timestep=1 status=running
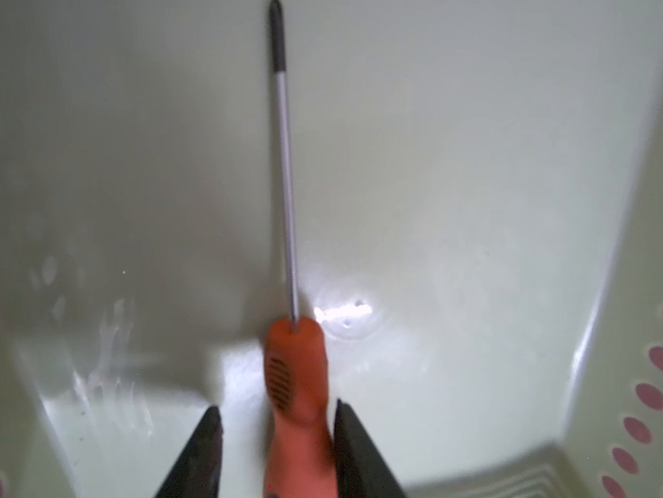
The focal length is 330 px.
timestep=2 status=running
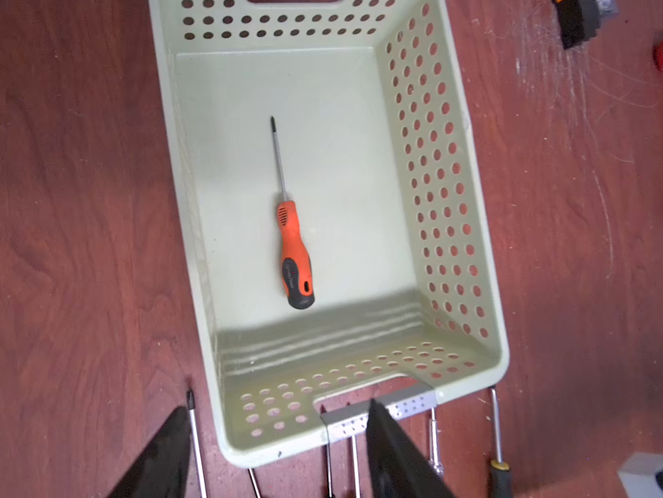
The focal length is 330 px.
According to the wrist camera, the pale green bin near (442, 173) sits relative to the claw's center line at 0.3 cm up.
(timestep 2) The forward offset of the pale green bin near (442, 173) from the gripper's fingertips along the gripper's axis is 19.6 cm.
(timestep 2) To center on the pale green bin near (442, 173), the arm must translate right.
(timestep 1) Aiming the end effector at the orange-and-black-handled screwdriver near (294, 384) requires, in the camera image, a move up.
